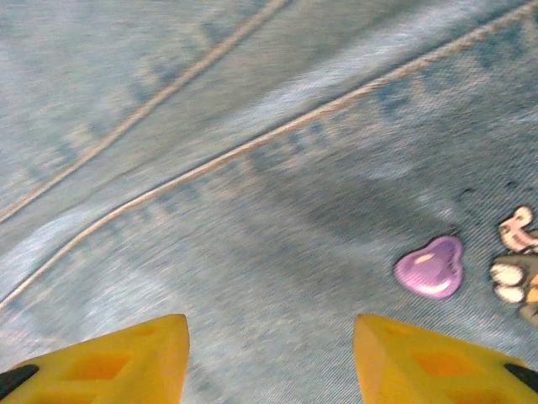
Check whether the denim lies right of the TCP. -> Yes
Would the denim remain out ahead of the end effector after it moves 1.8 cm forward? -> Yes
